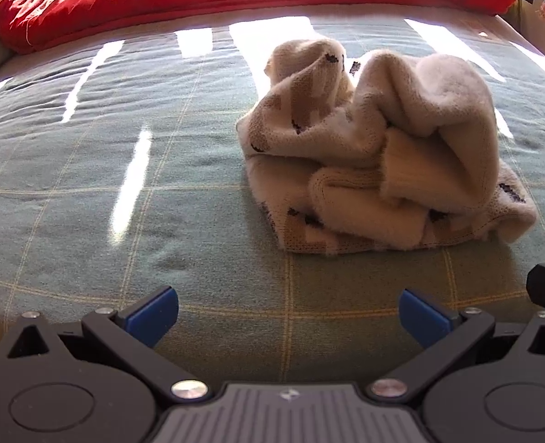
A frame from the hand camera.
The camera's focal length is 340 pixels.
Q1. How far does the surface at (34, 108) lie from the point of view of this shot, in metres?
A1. 0.56 metres

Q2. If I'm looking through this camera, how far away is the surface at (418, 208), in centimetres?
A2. 30 centimetres

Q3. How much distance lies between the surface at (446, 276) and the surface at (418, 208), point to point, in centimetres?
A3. 7 centimetres

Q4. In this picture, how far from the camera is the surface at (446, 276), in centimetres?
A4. 30 centimetres

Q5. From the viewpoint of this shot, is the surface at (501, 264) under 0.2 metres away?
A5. no

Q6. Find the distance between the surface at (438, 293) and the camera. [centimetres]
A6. 29 centimetres

